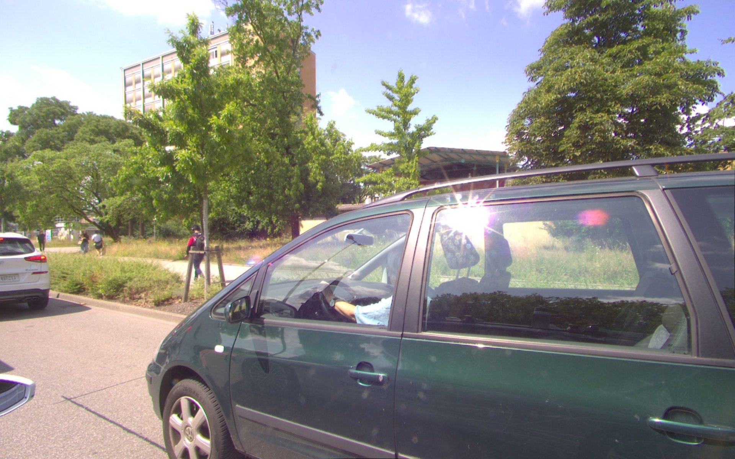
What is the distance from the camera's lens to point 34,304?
26.8 ft

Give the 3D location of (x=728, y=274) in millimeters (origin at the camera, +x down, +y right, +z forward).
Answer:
(109, 1077, 1123)

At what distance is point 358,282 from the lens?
3.47 meters

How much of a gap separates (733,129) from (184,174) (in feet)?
69.2

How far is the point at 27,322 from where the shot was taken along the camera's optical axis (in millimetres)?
6877

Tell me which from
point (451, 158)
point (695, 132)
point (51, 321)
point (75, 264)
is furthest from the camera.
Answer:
point (451, 158)

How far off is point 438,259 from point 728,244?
0.94 meters

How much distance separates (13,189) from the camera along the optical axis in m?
15.4

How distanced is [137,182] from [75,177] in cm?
1508

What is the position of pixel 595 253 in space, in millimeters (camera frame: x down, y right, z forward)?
(57, 822, 1358)

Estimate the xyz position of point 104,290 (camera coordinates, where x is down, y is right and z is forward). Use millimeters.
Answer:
(1236, -6314, 9003)

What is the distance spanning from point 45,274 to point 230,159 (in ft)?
14.5

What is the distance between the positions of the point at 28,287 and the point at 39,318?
2.66ft

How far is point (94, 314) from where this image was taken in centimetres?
763

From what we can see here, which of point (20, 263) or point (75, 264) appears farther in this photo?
point (75, 264)

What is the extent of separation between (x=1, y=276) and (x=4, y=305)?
1998 mm

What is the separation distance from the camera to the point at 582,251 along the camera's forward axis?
1.40 m

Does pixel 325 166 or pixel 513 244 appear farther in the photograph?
pixel 325 166

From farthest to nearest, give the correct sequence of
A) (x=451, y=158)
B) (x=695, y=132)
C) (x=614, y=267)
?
(x=451, y=158)
(x=695, y=132)
(x=614, y=267)

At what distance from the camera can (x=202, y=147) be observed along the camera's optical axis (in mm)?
7993

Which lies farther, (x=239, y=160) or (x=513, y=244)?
(x=239, y=160)

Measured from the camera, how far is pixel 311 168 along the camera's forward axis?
757 inches

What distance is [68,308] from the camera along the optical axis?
8285mm
